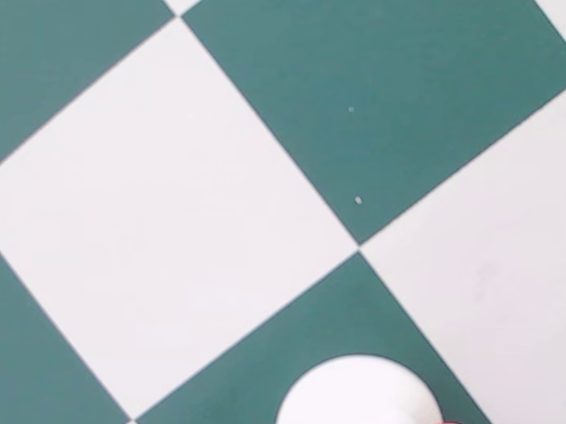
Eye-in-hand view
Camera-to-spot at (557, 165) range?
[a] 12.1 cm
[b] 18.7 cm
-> a
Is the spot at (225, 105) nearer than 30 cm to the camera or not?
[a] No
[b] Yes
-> b
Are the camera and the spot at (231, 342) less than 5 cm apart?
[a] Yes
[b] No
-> b
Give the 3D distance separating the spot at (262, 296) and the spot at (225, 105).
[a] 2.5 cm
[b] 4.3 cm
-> a
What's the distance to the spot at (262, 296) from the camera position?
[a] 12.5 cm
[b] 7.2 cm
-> a
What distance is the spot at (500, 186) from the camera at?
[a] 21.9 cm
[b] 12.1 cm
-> b
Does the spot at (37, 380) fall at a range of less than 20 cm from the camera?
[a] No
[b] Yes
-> b
